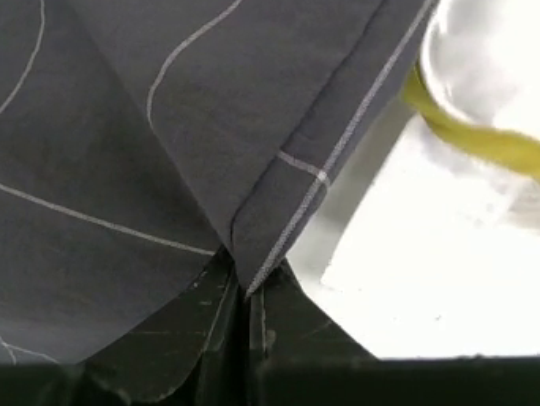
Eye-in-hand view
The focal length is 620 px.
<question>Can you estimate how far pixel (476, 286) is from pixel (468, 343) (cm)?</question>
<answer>2.7 cm</answer>
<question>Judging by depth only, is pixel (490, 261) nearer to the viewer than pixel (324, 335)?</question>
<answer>no</answer>
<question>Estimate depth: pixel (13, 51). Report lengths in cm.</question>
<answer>21.6 cm</answer>
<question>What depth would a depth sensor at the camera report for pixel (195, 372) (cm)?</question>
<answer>7.5 cm</answer>
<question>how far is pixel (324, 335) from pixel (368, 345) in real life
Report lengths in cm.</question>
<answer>20.8 cm</answer>
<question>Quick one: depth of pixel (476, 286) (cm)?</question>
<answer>27.9 cm</answer>
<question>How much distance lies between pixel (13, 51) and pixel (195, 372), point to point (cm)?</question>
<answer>17.9 cm</answer>
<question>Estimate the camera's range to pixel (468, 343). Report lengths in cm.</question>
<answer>28.4 cm</answer>
